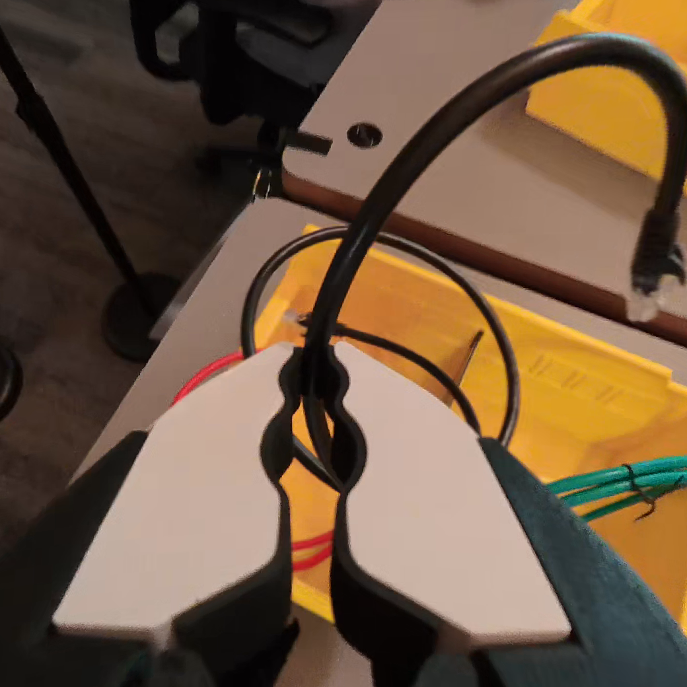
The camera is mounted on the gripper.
Operator: I need the actual distance from pixel (544, 335) to pixel (84, 197), not the on-screen one. Report lengths in m. Digits only.
Robot: 0.810
Operator: I need the actual distance from pixel (67, 29) to pixel (587, 667), not the on-screen one. Report lengths in m. Digits only.
Robot: 2.152
Operator: I need the actual distance from pixel (565, 88) to pixel (46, 211), not the on-screen one. Report lengths in m. Digits only.
Robot: 1.323
Operator: I'd like the distance from the camera to pixel (67, 29). Report lengths in m. Digits only.
Robot: 1.718
Operator: Give me the range from the camera to pixel (46, 211). Report lengths in m. Digits only.
Robot: 1.388
Operator: Quick one: pixel (544, 335) nearer the lens than pixel (84, 197)?
Robot: Yes.
Operator: ok so pixel (587, 667) and pixel (565, 88), which one is further away from the camera in this shot
Robot: pixel (565, 88)
